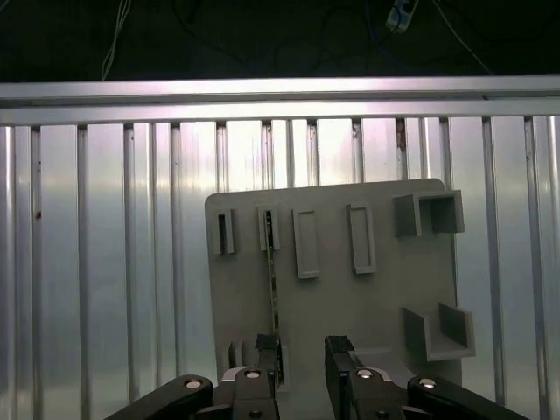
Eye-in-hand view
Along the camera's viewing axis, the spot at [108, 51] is 110.4 cm out.
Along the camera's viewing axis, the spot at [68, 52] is 110.0 cm out.
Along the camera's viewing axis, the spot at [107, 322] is 29.1 cm out.
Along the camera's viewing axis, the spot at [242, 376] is 11.5 cm out.
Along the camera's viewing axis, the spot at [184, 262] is 29.6 cm out.
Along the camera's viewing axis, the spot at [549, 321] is 30.5 cm out.
